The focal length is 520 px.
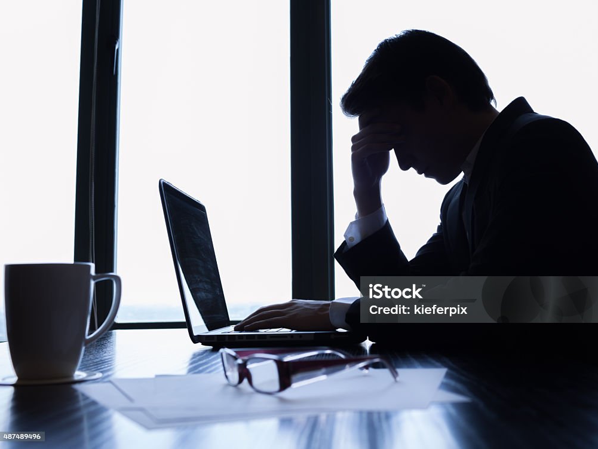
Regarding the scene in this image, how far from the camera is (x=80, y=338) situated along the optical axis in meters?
0.57

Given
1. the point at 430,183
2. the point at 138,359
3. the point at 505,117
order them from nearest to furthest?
the point at 138,359, the point at 505,117, the point at 430,183

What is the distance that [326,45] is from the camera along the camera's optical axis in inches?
84.7

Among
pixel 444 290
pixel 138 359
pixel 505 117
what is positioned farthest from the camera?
pixel 505 117

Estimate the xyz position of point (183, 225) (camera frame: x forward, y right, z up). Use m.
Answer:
(1.14, -0.25, 0.00)

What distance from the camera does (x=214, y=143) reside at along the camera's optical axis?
2147mm

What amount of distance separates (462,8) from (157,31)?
129cm

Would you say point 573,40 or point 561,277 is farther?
point 573,40

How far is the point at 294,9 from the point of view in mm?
2168

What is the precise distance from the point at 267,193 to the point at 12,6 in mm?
1320

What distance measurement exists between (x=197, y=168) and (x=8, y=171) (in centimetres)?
73

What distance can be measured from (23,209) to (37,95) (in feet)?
1.56

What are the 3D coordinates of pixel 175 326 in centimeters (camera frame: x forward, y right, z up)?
(206, -49, -40)

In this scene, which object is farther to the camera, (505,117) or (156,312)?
(156,312)

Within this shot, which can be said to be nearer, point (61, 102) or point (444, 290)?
point (444, 290)

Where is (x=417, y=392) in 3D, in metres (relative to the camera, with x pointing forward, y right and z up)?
(0.42, 0.10, -0.13)

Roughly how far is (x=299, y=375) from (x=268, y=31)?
2037 millimetres

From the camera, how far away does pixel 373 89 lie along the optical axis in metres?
1.42

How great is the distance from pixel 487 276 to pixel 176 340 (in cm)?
64

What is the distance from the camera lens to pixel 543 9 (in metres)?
2.07

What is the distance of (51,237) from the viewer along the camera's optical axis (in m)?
2.08

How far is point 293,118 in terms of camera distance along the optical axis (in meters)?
2.11

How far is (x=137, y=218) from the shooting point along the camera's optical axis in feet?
6.97
